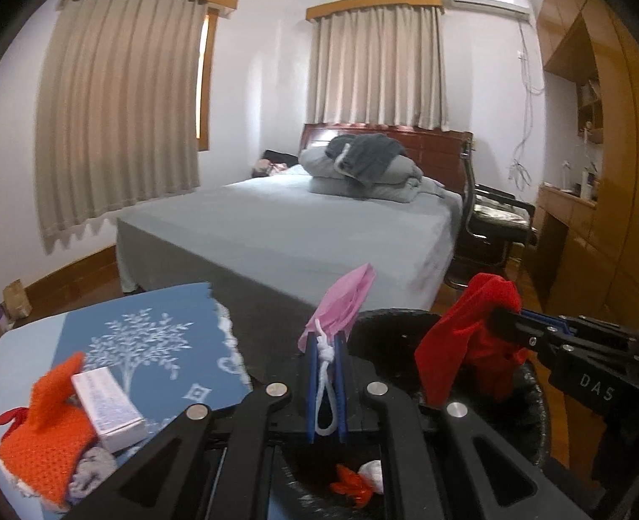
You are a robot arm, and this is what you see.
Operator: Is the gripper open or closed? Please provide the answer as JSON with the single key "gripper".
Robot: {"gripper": "closed"}
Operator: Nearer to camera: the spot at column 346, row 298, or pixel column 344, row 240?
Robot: the spot at column 346, row 298
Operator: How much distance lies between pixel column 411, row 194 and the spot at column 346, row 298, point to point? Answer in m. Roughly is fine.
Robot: 1.5m
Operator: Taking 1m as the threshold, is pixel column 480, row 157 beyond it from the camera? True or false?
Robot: true
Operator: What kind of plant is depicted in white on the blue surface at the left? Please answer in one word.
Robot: Tree
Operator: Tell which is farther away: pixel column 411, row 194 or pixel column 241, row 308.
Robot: pixel column 411, row 194
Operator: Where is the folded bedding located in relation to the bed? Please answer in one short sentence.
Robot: The folded bedding is on top of the bed.
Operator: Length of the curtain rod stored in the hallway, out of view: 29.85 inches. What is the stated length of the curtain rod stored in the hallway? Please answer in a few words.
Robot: 29.85 inches
